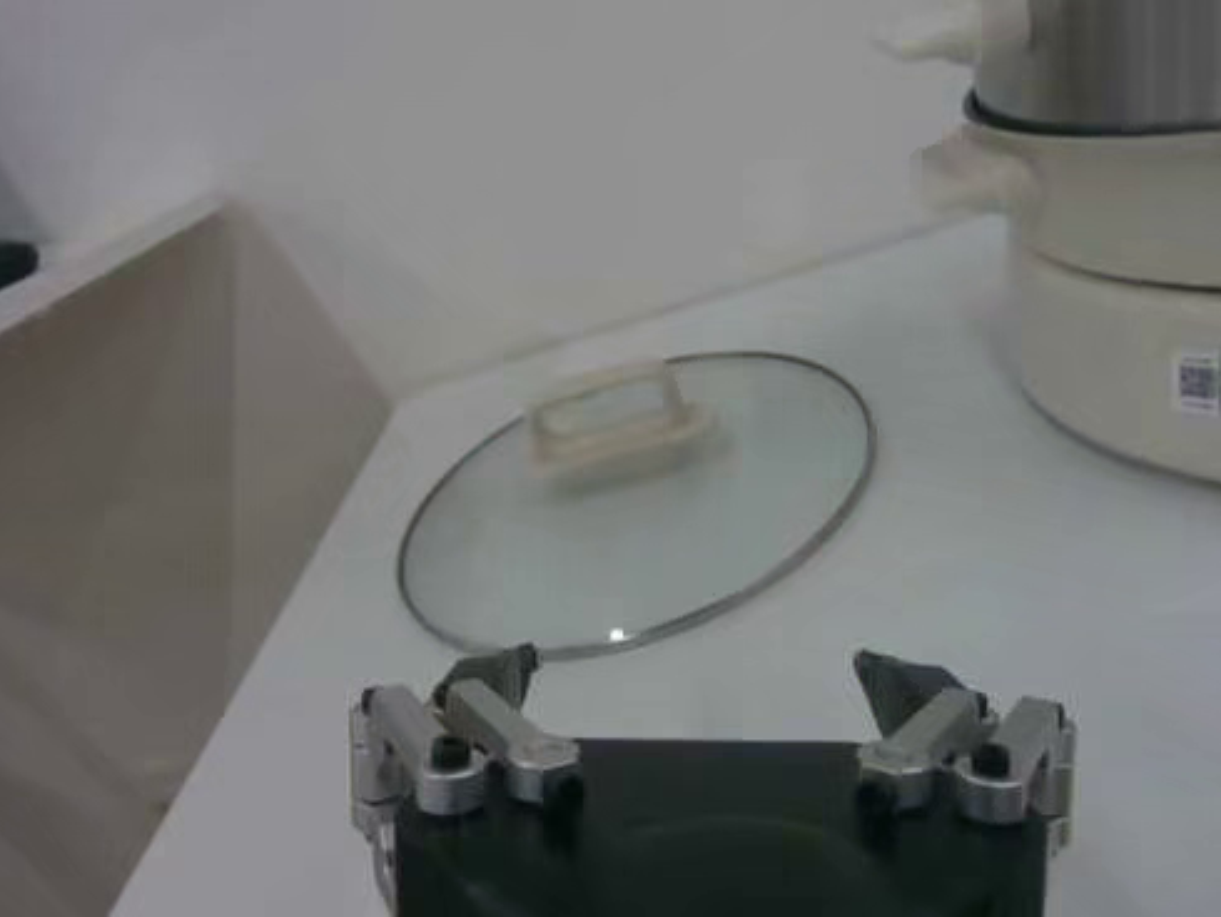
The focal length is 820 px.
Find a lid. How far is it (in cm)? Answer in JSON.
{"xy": [616, 519], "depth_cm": 44.1}
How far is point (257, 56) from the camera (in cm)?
58.0
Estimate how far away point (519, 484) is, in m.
0.504
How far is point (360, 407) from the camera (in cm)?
72.5
